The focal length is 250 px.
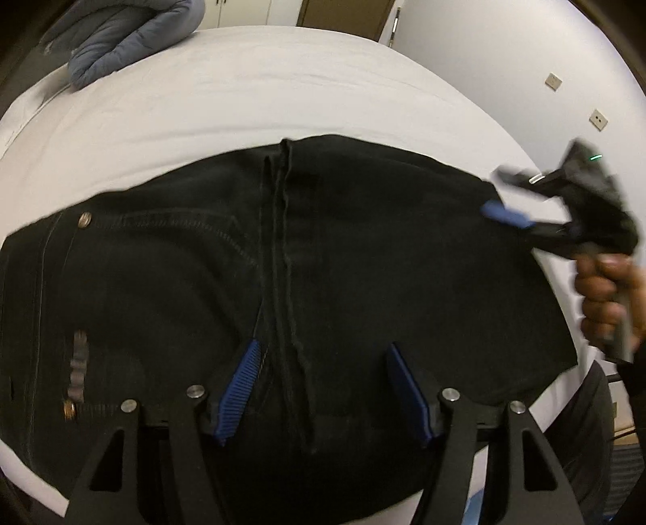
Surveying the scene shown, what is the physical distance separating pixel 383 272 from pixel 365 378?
6.4 cm

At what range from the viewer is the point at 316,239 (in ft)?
0.485

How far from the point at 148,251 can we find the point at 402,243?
162mm

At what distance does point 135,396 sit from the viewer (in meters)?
0.089

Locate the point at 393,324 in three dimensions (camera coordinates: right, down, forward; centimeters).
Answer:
(3.9, 2.5, 13.5)

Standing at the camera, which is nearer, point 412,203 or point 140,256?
point 140,256

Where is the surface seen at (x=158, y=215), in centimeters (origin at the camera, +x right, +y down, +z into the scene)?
(-10.4, -4.1, 13.0)

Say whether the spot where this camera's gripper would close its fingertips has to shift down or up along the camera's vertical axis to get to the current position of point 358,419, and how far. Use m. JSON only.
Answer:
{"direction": "down", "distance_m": 0.034}

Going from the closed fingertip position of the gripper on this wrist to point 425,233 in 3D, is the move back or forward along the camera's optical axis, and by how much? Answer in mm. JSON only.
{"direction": "forward", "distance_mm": 38}

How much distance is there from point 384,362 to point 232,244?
0.106m

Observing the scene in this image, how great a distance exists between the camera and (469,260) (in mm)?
167

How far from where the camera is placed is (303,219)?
15.1 centimetres

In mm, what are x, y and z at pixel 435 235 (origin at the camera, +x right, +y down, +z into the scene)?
(82, -33, 169)

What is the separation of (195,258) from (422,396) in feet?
0.423

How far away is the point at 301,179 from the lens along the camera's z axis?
160mm

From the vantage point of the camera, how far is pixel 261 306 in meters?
0.125

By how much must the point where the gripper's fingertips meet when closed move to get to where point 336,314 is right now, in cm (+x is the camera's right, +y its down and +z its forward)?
(0.7, -1.7, 0.0)

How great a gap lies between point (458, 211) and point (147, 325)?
0.234 meters

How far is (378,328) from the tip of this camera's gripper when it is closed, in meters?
0.032

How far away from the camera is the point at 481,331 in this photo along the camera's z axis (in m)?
0.143

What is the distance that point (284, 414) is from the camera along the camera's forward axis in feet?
0.343

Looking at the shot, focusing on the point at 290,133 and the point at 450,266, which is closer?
the point at 450,266

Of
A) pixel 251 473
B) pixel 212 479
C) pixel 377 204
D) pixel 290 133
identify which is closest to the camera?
pixel 212 479

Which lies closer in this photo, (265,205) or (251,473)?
(251,473)

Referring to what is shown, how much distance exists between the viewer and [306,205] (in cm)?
15.5

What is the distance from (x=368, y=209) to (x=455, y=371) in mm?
120

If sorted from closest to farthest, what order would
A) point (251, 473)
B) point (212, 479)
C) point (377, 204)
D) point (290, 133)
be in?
point (212, 479), point (251, 473), point (377, 204), point (290, 133)
